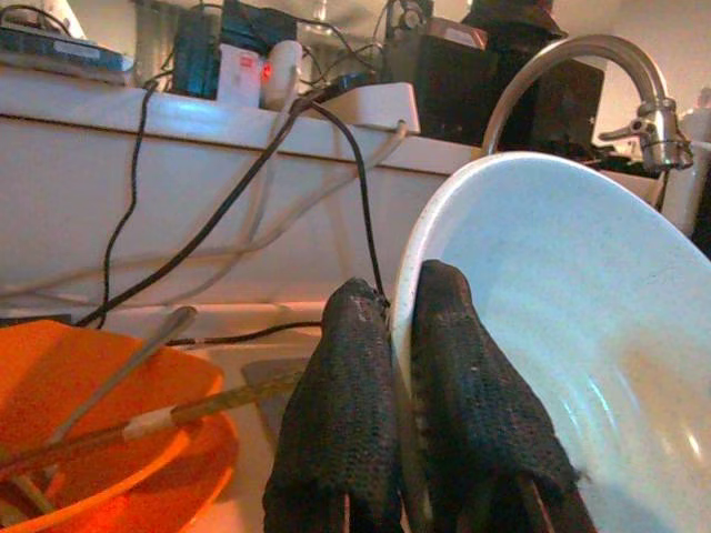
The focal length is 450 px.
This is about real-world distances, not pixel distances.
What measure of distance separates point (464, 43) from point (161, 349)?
0.574 metres

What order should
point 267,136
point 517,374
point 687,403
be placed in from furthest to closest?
1. point 267,136
2. point 687,403
3. point 517,374

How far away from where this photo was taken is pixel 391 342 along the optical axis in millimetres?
78

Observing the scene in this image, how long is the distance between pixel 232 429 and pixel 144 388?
0.205ft

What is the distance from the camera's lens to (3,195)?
366mm

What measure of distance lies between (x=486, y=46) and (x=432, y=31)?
90mm

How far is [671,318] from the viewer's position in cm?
17.0

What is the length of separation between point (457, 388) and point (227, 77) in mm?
475

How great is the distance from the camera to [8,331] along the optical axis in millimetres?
293

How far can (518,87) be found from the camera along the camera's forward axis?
47.4cm

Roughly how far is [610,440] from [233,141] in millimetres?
372

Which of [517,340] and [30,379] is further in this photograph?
[30,379]

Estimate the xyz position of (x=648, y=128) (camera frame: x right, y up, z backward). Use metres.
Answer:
(0.220, 0.109, -0.340)

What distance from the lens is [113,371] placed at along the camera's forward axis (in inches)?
11.74

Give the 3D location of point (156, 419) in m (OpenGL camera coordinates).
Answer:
(-0.101, -0.073, -0.223)

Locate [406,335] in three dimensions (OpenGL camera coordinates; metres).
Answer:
(0.008, -0.011, -0.079)

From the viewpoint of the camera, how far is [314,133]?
447 mm

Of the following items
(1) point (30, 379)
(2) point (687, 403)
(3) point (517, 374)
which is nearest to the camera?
(3) point (517, 374)

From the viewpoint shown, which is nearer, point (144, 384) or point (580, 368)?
point (580, 368)

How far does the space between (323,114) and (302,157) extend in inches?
1.86

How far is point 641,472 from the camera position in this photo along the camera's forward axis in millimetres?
163

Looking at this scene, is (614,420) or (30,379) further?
(30,379)

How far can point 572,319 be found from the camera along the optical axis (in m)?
0.177
